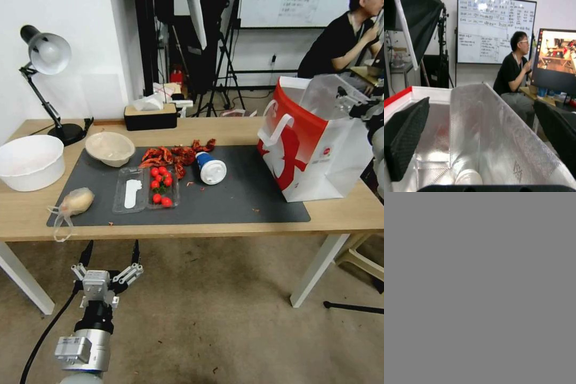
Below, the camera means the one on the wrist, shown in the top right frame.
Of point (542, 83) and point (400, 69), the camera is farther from point (400, 69).
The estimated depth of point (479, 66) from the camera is 274cm.
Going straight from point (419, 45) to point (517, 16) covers 206cm.
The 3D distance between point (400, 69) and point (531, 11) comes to 241cm.
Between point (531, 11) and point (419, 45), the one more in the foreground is point (419, 45).
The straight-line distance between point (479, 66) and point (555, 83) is 177cm.
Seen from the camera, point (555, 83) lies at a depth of 113cm.
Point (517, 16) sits 250cm from the camera.
